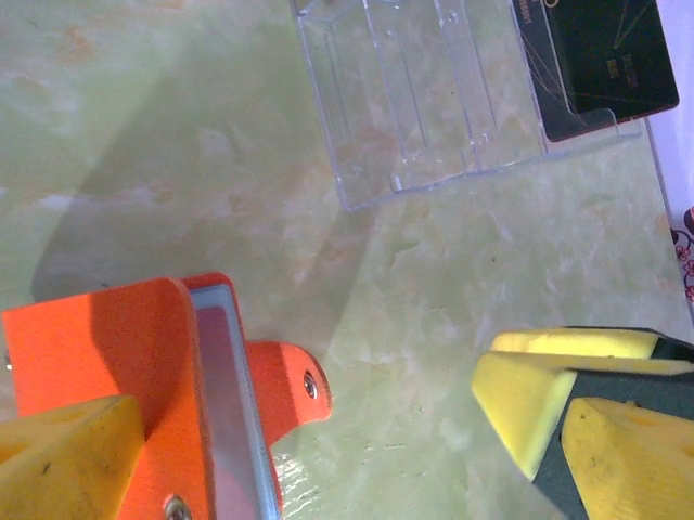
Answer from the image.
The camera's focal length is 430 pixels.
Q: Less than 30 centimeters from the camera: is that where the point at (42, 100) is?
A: yes
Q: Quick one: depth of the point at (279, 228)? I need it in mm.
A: 188
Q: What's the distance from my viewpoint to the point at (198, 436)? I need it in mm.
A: 86
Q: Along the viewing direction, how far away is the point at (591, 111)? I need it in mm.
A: 194
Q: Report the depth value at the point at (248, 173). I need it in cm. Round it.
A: 18
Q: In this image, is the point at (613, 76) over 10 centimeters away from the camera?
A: yes
